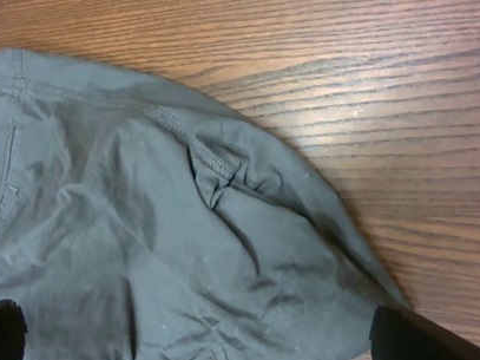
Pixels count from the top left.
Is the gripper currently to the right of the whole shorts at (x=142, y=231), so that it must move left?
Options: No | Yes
Yes
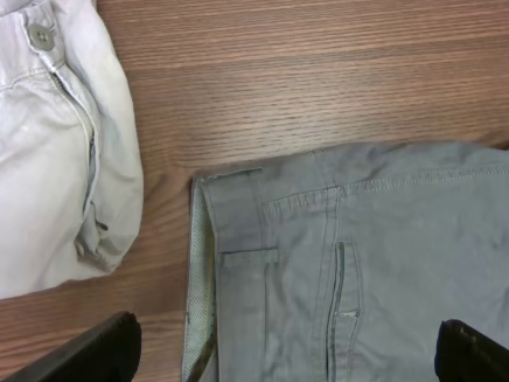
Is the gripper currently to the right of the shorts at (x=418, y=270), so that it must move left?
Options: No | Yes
No
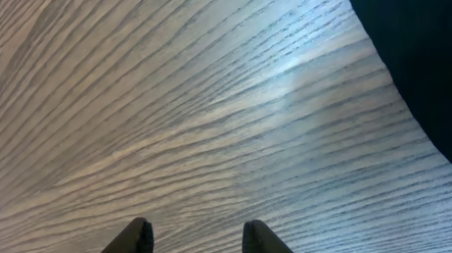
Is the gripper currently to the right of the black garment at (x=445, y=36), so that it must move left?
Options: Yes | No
No
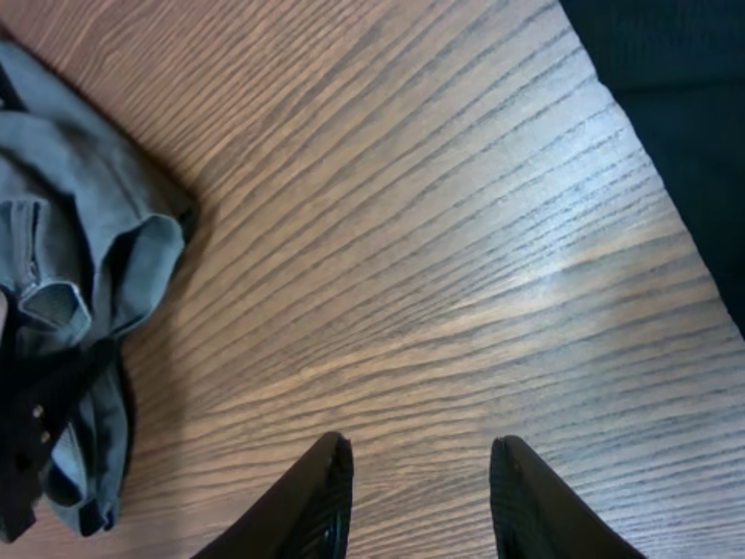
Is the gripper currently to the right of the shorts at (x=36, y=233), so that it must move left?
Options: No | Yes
Yes
